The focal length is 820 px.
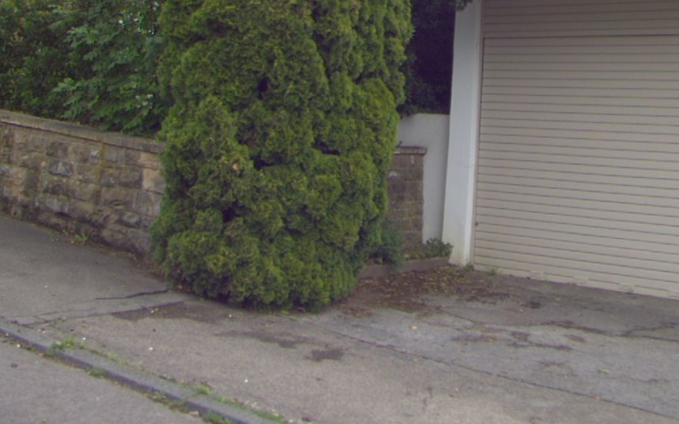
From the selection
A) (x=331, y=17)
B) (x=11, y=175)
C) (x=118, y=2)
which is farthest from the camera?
(x=11, y=175)

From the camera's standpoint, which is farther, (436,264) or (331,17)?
(436,264)

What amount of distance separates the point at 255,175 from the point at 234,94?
592 mm

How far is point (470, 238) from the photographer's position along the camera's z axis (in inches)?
367

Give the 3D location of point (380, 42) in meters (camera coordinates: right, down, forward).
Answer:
(0.33, -1.32, 6.54)

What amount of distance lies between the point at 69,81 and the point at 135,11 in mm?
846

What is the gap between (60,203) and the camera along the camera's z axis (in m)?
7.53

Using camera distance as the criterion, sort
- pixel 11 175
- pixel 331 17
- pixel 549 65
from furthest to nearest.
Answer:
1. pixel 549 65
2. pixel 11 175
3. pixel 331 17

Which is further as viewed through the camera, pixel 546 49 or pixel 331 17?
pixel 546 49

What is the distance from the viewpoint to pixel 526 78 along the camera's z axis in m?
8.88

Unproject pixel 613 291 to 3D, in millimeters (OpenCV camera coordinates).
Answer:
(2791, 775, 8353)

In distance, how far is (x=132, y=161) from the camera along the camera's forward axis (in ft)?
23.1

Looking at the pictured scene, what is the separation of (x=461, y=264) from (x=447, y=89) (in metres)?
2.04

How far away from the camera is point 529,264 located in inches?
353

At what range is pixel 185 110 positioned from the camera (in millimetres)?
5999

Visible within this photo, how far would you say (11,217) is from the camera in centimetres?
789

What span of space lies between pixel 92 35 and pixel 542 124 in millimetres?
4720

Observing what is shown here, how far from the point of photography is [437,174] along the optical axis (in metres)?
9.60

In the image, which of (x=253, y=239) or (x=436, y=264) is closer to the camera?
(x=253, y=239)

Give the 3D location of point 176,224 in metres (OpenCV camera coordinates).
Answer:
(-1.22, 0.08, 6.24)

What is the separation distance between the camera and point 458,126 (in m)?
9.19

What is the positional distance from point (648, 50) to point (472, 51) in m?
1.91

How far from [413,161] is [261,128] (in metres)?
3.71
